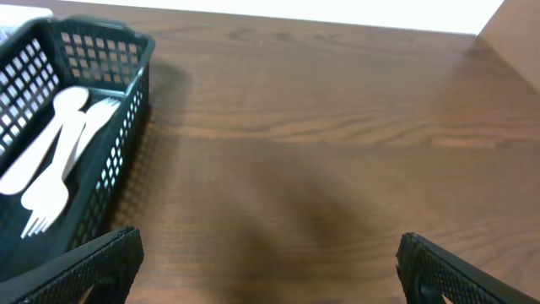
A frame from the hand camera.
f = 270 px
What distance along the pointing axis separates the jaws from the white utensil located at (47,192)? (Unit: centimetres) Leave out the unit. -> 13.8
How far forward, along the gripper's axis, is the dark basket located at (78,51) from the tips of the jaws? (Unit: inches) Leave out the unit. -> 10.7
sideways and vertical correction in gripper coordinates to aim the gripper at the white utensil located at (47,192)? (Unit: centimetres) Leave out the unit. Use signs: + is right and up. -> [-20.3, -6.8]
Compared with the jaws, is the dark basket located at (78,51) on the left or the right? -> left
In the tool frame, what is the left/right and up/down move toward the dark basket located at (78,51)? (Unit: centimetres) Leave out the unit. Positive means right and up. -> [-23.0, 4.5]
